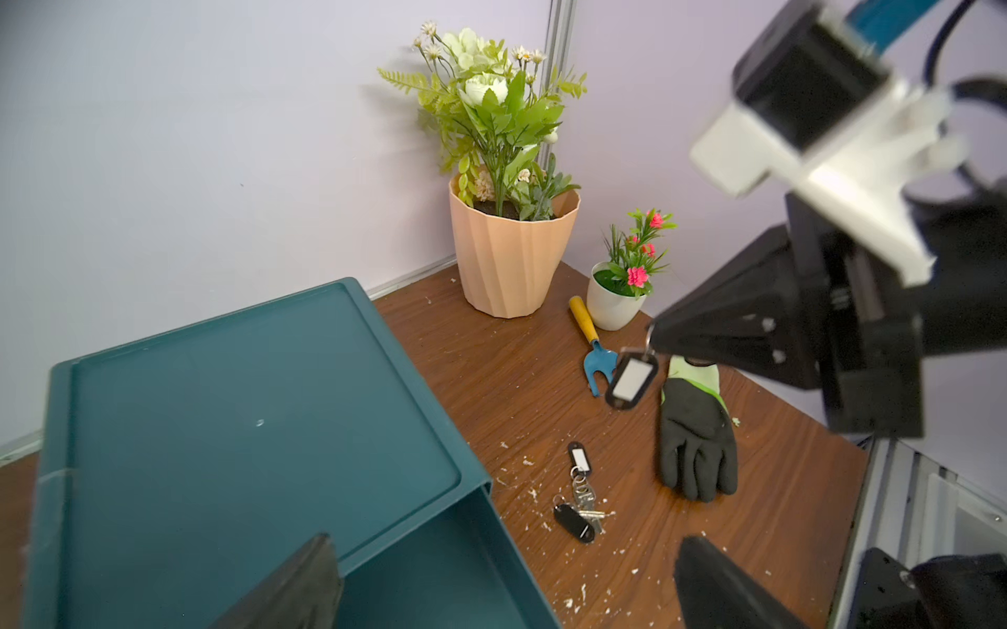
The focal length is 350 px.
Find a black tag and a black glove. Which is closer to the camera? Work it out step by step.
Black tag: pixel (634, 374), depth ≈ 22.4 cm
Black glove: pixel (697, 433), depth ≈ 47.4 cm
Compare the depths: 22.4 < 47.4
Answer: black tag
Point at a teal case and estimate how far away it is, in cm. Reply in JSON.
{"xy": [256, 429], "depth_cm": 19.5}
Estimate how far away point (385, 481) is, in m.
0.185
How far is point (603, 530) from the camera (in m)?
0.395
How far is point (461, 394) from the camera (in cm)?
49.5
